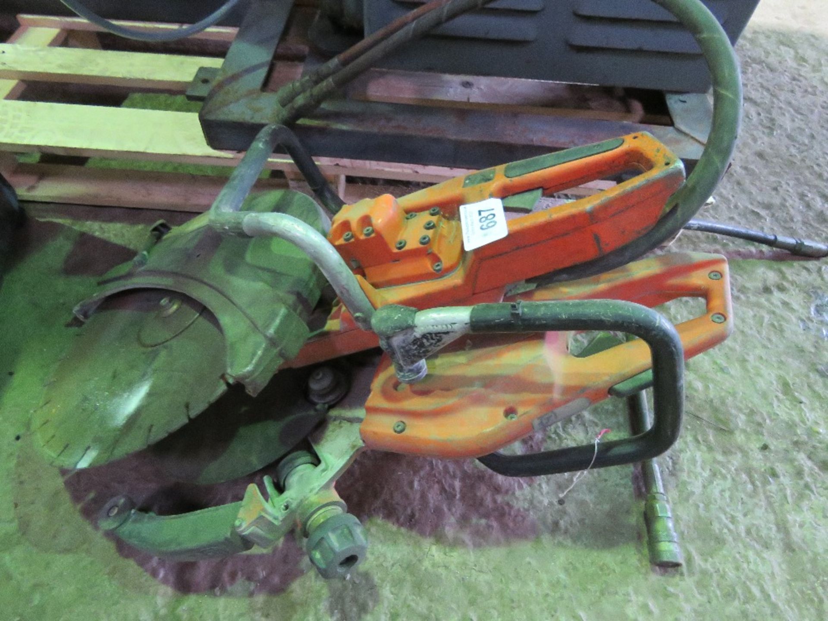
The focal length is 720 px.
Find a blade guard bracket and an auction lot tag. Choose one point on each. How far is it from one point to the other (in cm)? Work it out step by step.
Blade guard bracket: pixel (233, 285), depth ≈ 80.7 cm
Auction lot tag: pixel (483, 223), depth ≈ 75.4 cm
Offset across the image ≈ 28.3 cm
Depth offset = 80.7 - 75.4 = 5.3 cm
Total distance = √(offset across the image² + depth offset²) = √(28.3² + 5.3²) = 28.8 cm
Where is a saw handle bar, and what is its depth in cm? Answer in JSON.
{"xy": [550, 317], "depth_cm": 63.6}
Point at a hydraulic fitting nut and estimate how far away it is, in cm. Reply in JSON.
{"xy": [337, 546], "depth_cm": 75.1}
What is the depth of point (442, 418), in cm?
80.6
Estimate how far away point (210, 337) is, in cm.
82.2
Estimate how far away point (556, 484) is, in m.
0.973
